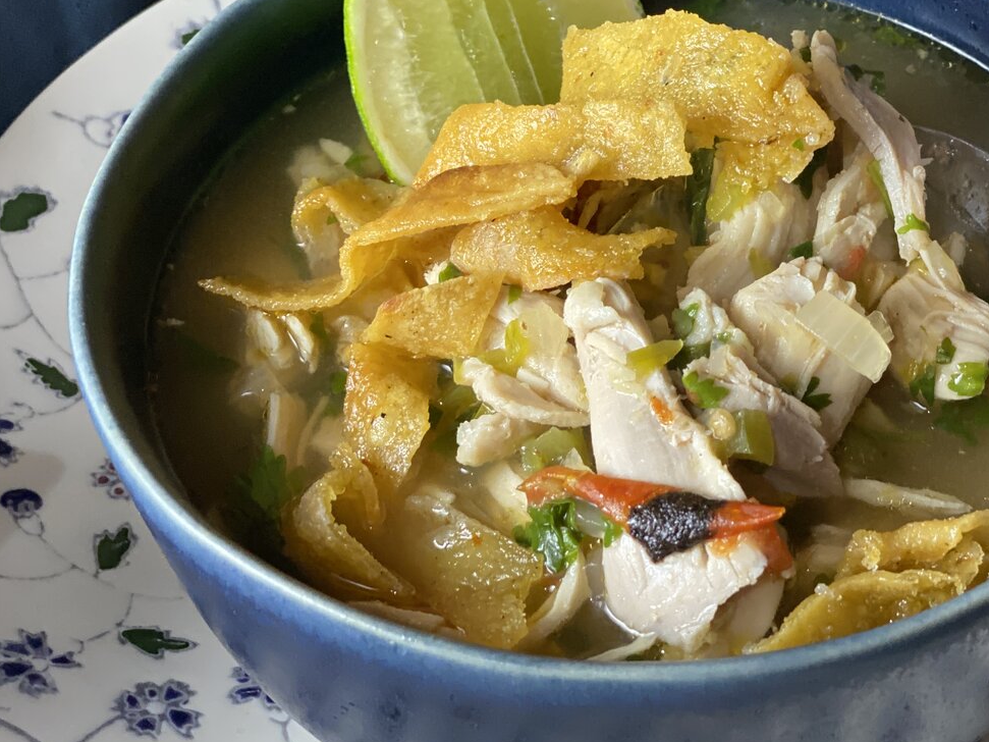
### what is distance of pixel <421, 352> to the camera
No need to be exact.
33 cm.

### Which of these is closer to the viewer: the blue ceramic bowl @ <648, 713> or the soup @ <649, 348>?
The blue ceramic bowl.

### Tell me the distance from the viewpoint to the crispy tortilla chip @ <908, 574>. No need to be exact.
29 cm.

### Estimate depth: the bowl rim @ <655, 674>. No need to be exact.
26 cm.

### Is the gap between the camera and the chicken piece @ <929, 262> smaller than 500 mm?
Yes.

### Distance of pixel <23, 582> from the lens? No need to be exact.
32 cm.

